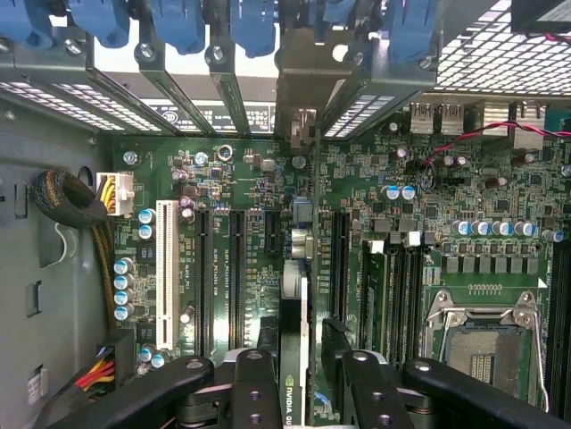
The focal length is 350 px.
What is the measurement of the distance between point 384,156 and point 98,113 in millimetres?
155

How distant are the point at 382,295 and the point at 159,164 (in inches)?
6.13

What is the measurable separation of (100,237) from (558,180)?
28.2cm

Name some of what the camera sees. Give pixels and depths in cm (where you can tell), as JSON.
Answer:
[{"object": "blue clips", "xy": [178, 23], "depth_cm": 8.8}, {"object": "motherboard", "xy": [240, 179], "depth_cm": 21.2}, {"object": "gpu", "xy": [293, 343]}]

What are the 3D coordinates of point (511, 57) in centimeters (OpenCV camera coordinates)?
(8.7, -6.2, 13.3)

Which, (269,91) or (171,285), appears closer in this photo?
(269,91)

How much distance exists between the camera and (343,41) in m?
0.100

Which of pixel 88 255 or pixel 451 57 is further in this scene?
pixel 88 255

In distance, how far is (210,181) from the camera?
0.692 ft

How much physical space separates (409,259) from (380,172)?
5.6 centimetres

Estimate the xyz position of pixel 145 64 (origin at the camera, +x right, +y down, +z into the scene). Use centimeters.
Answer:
(-4.0, -4.5, 10.1)

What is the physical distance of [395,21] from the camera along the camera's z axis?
0.297 ft

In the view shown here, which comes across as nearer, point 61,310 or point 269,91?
point 269,91

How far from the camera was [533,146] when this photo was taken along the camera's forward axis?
7.42 inches

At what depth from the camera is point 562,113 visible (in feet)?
0.673

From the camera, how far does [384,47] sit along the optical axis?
10.1cm

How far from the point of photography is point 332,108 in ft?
0.455

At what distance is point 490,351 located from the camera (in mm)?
223
